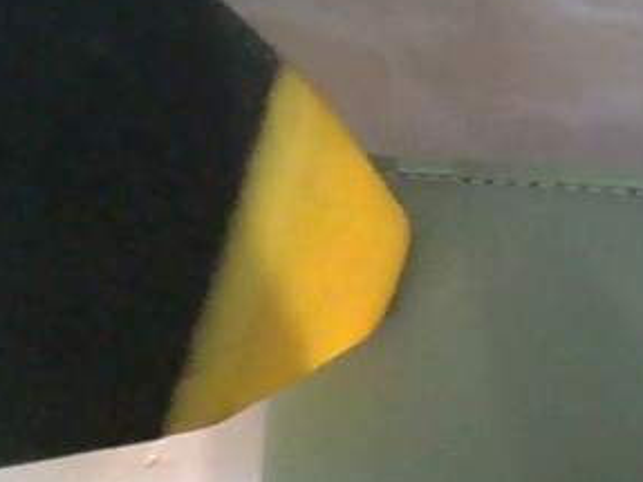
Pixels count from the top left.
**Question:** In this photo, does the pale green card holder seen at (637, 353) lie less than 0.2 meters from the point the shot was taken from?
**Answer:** yes

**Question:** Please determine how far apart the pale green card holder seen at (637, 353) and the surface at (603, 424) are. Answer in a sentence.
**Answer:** In the real scene, the pale green card holder seen at (637, 353) and the surface at (603, 424) are separated by 0.01 meters, point to point.

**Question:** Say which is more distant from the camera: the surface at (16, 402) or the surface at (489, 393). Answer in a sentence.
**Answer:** Comparing how far the surface at (16, 402) and the surface at (489, 393) are from the camera, the farther is the surface at (489, 393).

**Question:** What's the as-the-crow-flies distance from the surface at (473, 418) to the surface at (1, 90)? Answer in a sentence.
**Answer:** The surface at (473, 418) and the surface at (1, 90) sit about 0.06 meters from each other.

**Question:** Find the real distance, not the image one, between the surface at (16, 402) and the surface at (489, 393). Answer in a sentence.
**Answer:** From the surface at (16, 402) to the surface at (489, 393) it is 0.05 meters.

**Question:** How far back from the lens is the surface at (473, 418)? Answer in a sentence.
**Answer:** Relative to the camera, the surface at (473, 418) sits at a depth of 0.11 meters.

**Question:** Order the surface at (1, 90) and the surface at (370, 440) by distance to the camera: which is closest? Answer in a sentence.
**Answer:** Of the surface at (1, 90) and the surface at (370, 440), nearest the camera position is the surface at (1, 90).

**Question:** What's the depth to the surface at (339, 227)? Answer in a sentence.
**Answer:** In this image, the depth of the surface at (339, 227) is roughly 0.09 meters.

